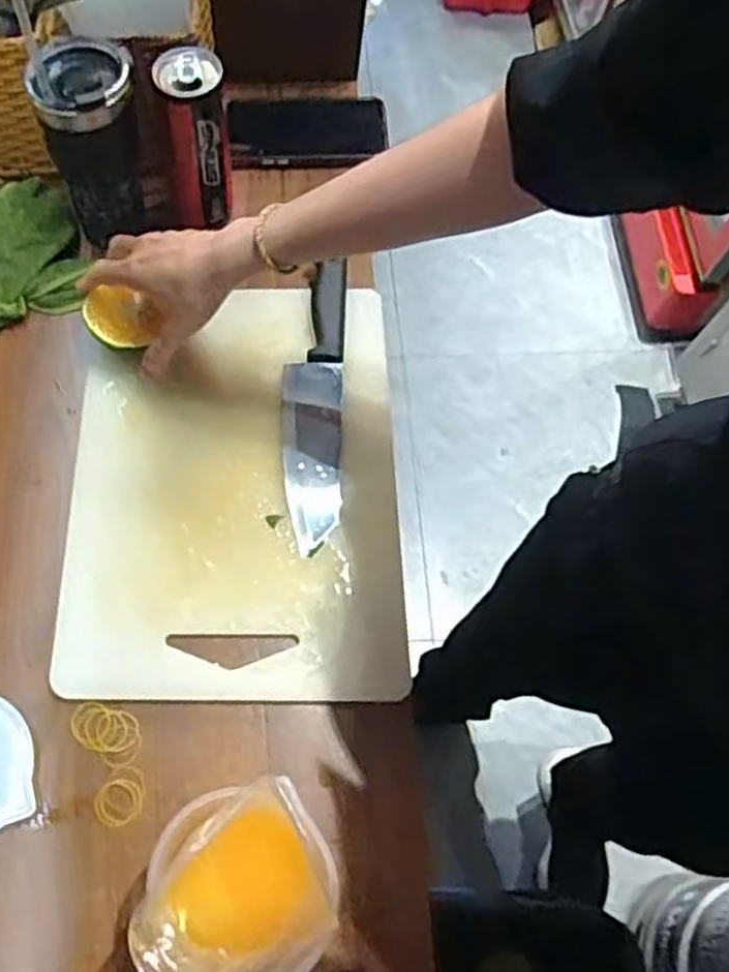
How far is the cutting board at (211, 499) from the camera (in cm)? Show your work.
Edges: (245, 290), (245, 702)
Actual size ~ 32.0 cm
Size in the image = 702 - 290 = 412 px
Focal length ~ 760 px
Depth = focal length * actual size / size in the image = 760 * 32.0 / 412 = 59.0 cm
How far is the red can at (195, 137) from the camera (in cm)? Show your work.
Edges: (184, 45), (199, 229)
Actual size ~ 15.6 cm
Size in the image = sqrt((199 - 184)**2 + (229 - 45)**2) = 185 px
Depth = focal length * actual size / size in the image = 760 * 15.6 / 185 = 64.1 cm
